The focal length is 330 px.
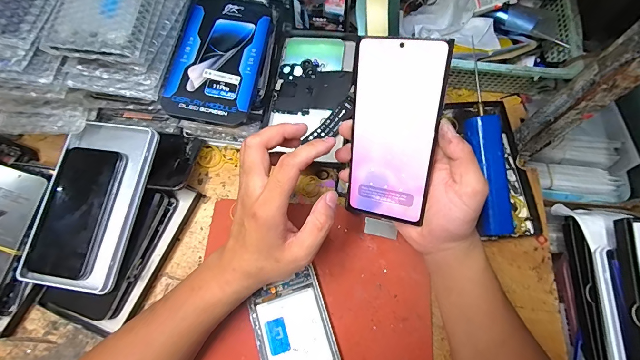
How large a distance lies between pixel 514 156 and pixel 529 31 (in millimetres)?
158

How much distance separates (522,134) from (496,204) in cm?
10.6

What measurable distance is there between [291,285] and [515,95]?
0.387 meters

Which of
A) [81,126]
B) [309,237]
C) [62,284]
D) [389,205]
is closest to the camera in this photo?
[309,237]

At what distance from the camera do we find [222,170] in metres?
0.418

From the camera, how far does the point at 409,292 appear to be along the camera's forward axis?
0.355 metres

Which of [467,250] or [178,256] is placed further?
[178,256]

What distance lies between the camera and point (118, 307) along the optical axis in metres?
0.350

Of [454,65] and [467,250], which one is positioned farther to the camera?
[454,65]

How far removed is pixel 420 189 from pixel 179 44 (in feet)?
1.018

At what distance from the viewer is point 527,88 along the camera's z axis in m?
0.427

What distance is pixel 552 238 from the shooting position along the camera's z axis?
0.461 m

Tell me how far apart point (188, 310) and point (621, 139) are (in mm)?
650

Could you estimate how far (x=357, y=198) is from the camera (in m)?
0.327

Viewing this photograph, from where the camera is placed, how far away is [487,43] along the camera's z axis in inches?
15.77

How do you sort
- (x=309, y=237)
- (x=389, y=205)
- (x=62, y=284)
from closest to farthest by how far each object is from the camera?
(x=309, y=237) → (x=389, y=205) → (x=62, y=284)

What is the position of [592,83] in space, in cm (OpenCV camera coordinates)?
(24.6, -8.7, 28.7)

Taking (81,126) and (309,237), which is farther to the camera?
(81,126)

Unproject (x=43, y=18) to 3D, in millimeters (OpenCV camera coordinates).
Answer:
(-262, -154, 319)

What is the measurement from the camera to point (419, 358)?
33.3cm

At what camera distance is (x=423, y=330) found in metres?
0.342

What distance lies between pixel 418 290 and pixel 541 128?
0.226 meters

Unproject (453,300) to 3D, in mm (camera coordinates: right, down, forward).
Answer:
(124, 112, 298)
